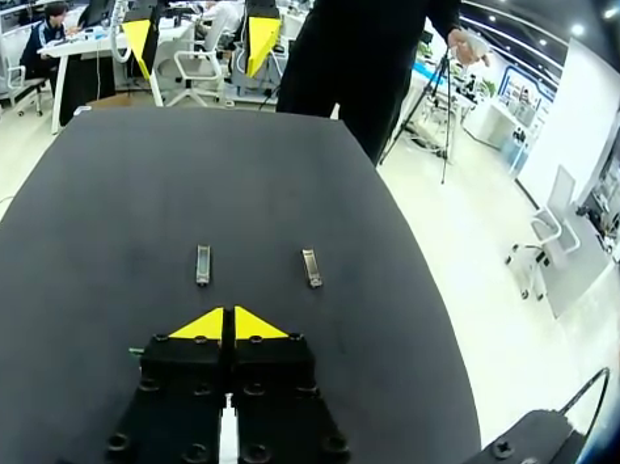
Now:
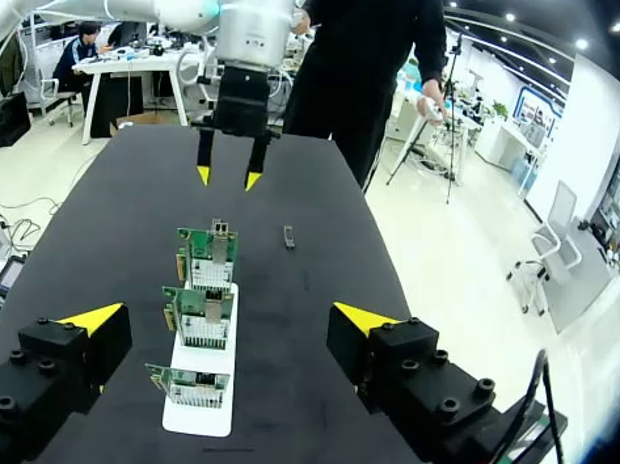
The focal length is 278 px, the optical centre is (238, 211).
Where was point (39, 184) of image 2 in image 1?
[8, 181]
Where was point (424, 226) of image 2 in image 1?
[421, 208]
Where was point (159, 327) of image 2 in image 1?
hidden
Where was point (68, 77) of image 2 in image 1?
[35, 63]
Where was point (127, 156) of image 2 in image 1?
[79, 152]
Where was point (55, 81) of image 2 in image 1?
[22, 69]
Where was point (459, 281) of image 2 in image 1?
[460, 267]
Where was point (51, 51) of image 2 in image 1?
[18, 38]
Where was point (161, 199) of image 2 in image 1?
[121, 216]
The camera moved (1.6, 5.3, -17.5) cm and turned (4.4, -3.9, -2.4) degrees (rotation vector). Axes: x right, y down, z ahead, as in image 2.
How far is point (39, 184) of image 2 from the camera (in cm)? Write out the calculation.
In image 1: (8, 181)
Lens distortion: too large to triangulate
Depth by eye ≈ 179.4 cm
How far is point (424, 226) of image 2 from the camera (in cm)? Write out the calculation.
In image 1: (421, 208)
Lens distortion: too large to triangulate
Depth by eye ≈ 176.6 cm
